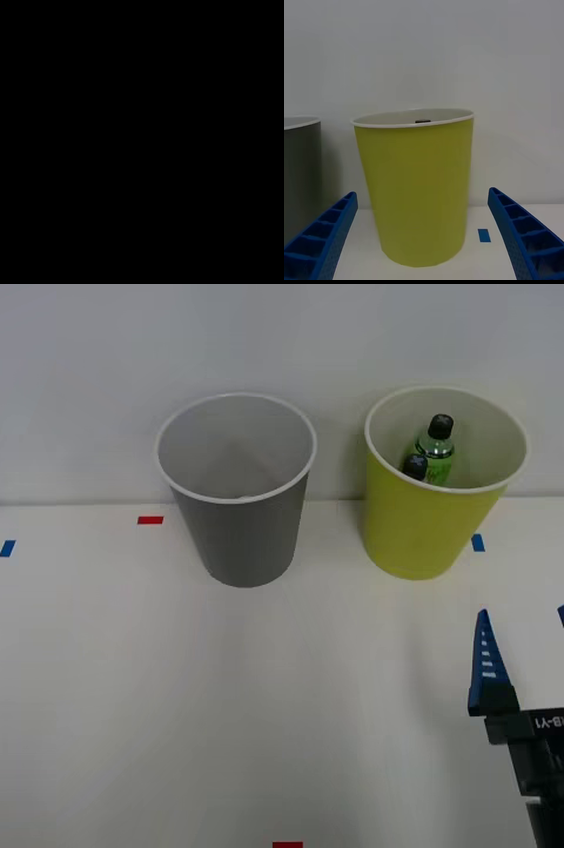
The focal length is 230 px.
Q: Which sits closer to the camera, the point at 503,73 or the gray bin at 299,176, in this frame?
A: gray bin at 299,176
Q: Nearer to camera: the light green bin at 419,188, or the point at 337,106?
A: light green bin at 419,188
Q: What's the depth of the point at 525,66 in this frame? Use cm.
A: 45.3
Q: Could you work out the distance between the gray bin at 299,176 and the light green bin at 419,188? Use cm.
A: 20.5
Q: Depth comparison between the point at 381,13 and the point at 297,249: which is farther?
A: point at 381,13
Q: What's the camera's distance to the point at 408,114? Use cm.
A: 44.7
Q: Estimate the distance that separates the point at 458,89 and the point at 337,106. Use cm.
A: 26.0
